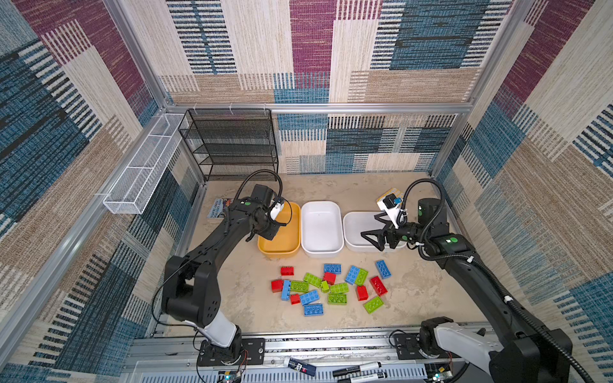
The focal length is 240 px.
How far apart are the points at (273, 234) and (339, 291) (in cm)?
31.5
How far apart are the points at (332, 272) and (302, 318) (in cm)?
18.5
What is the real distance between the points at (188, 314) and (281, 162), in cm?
86.9
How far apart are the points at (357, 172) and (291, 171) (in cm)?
34.7
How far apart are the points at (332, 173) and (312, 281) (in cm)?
59.9
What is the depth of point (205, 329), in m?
0.514
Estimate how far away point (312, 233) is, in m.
1.025
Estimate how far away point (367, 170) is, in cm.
127.6
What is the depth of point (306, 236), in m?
1.012
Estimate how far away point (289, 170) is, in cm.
125.7
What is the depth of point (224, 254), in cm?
52.6
